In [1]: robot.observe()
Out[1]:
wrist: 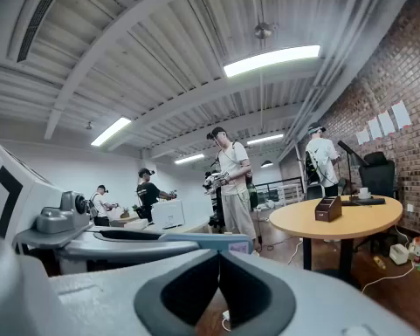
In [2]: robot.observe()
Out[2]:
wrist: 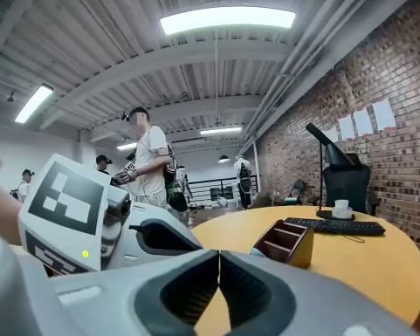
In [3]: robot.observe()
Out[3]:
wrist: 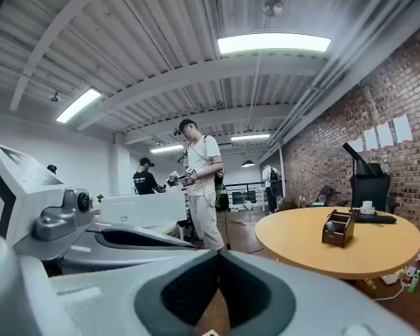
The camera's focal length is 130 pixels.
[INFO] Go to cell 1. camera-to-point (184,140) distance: 13.8 feet
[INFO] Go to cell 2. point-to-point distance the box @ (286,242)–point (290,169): 9.9 feet
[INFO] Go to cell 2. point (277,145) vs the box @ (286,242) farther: Point (277,145)
